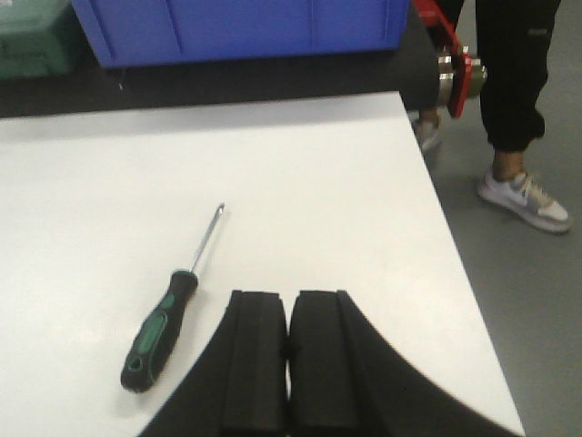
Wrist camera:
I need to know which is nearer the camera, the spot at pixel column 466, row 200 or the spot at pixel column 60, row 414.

The spot at pixel column 60, row 414.

